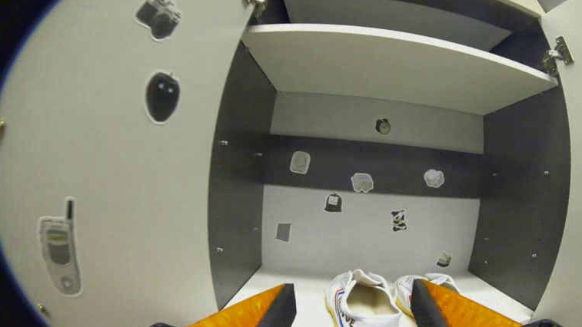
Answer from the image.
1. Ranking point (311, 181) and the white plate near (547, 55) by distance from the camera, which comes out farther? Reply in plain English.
This photo doesn't show any white plate.
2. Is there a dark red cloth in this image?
nope
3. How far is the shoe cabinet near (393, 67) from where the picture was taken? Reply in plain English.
324 mm, roughly.
